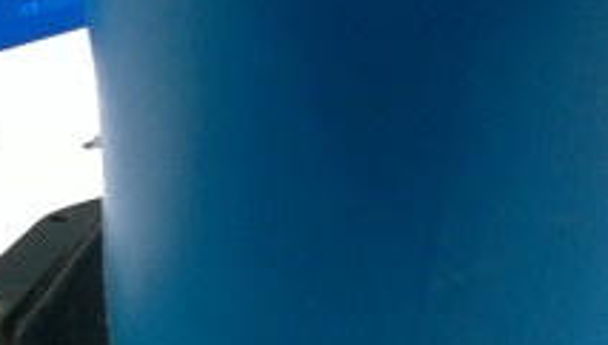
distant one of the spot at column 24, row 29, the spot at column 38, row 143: spot at column 24, row 29
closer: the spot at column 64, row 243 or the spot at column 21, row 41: spot at column 64, row 243
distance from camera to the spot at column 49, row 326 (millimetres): 70
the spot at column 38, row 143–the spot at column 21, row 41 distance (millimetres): 123
